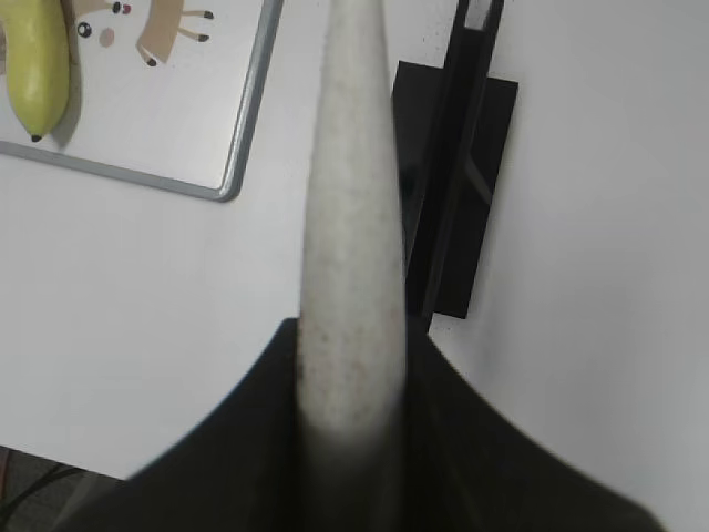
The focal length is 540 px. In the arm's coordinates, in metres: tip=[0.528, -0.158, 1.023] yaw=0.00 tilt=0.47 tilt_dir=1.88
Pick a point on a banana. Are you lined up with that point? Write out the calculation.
Banana: pixel (33, 22)
Where the gripper would land: (351, 359)
Offset right in the image ≈ -0.226 m
Offset up in the image ≈ 0.169 m
Image right, in the arm's axes = (cos(yaw), sin(yaw)) = (cos(0.00), sin(0.00)) = (1.000, 0.000)
Image up, in the arm's axes = (-sin(yaw), cos(yaw)) = (0.000, 1.000)
Move = offset right × image right + offset up × image up = -0.226 × (1.000, 0.000) + 0.169 × (0.000, 1.000) = (-0.226, 0.169) m
New position = tip + move = (0.528, -0.158) + (-0.226, 0.169) = (0.302, 0.011) m
Distance to move = √((-0.226)² + 0.169²) = 0.282 m
Lined up (within 0.02 m)? 0.282 ≥ 0.02, so no
